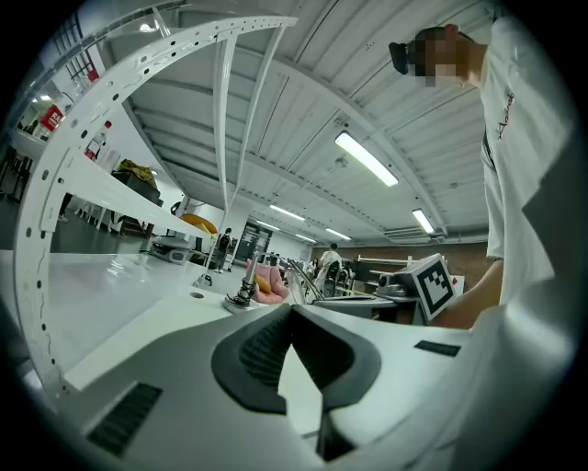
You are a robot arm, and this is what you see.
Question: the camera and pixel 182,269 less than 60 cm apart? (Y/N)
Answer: N

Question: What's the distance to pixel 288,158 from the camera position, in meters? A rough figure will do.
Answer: 2.52 m

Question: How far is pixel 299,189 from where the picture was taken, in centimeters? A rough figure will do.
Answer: 348 cm

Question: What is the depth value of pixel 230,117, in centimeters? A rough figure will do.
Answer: 77 cm

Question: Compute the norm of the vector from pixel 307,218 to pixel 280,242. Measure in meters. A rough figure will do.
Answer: 1.20 m

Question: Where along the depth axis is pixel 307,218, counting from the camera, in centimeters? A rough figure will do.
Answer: 464 cm

